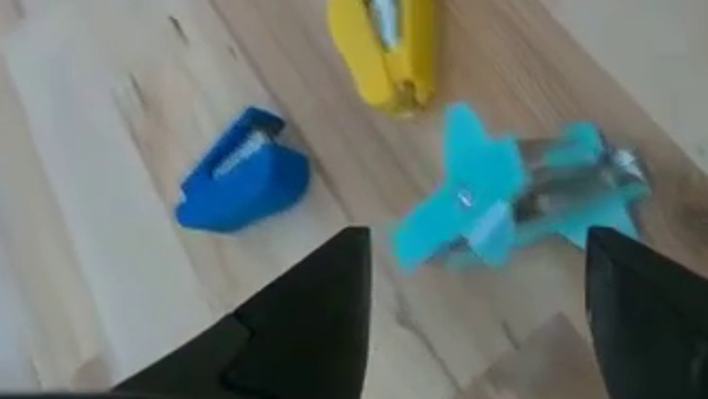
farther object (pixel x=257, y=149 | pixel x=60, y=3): Pixel x=60, y=3.
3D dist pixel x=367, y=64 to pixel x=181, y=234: 9.2 cm.
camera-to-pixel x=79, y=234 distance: 25.8 cm.
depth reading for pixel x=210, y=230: 20.7 cm.
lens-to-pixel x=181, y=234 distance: 22.9 cm.
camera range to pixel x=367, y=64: 17.5 cm.
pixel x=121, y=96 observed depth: 25.6 cm.
